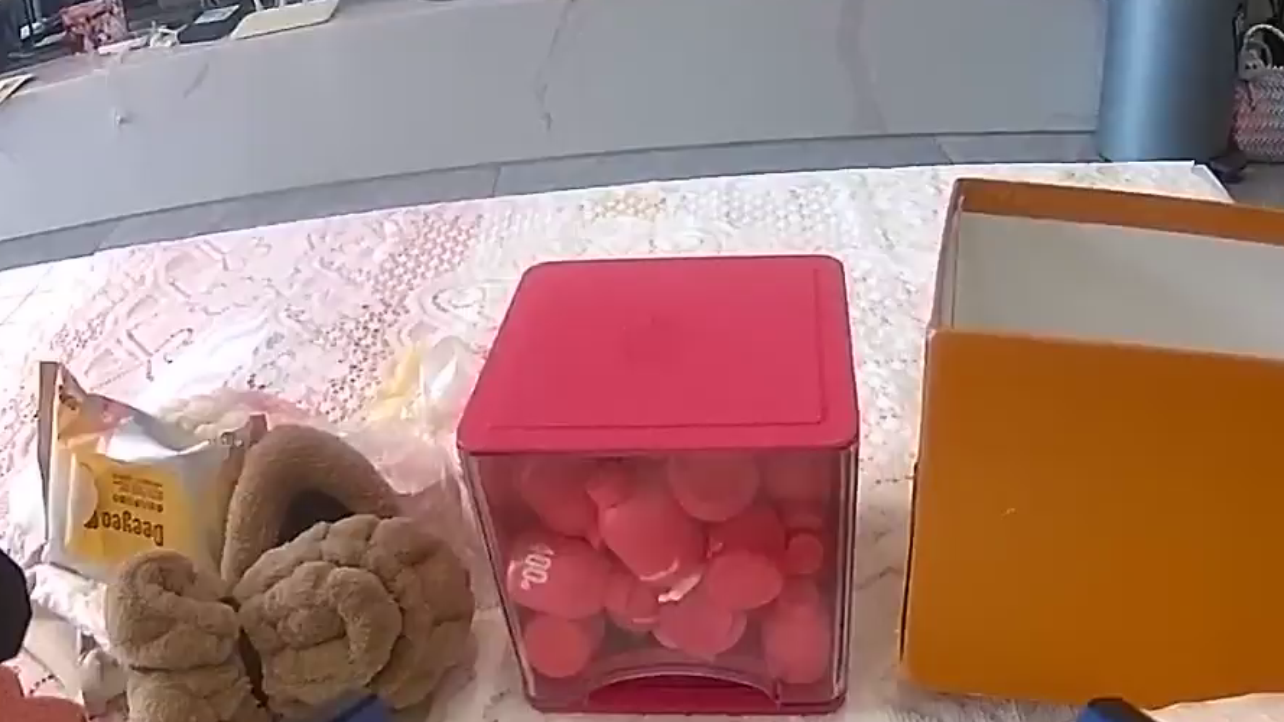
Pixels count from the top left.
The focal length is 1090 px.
Width-wise, the red box at (660, 422) comes in at eleven centimetres.
As the crow flies, the yellow snack packet at (130, 481) to the orange box at (1229, 448) is thirty-seven centimetres.
